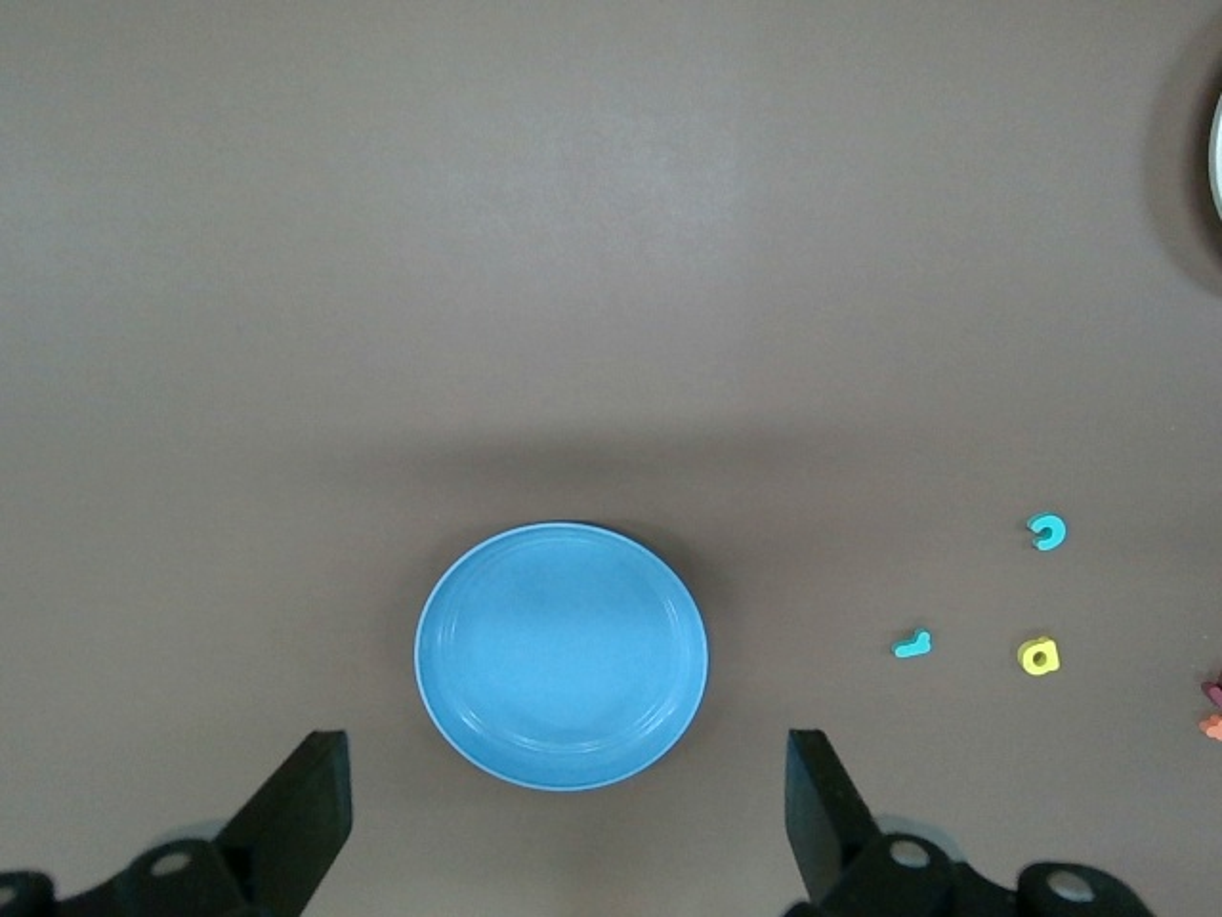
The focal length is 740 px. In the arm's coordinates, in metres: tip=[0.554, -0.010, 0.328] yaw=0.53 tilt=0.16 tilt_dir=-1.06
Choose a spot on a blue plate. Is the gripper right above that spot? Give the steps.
Blue plate: pixel (562, 650)
Where the gripper would land: (602, 436)
Offset right in the picture ≈ -0.032 m
Offset up in the picture ≈ -0.149 m
Picture right, in the arm's axes = (cos(yaw), sin(yaw)) = (cos(0.53), sin(0.53)) = (0.863, 0.506)
Picture up, in the arm's axes = (-sin(yaw), cos(yaw)) = (-0.506, 0.863)
Move = offset right * picture right + offset up * picture up = -0.032 * (0.863, 0.506) + (-0.149) * (-0.506, 0.863) = (0.048, -0.145) m
Target = tip + move = (0.554, -0.010) + (0.048, -0.145) = (0.602, -0.155) m
Length of the move = sqrt(0.048^2 + (-0.145)^2) = 0.153 m
Lined up (within 0.02 m)? 0.153 >= 0.02, so no
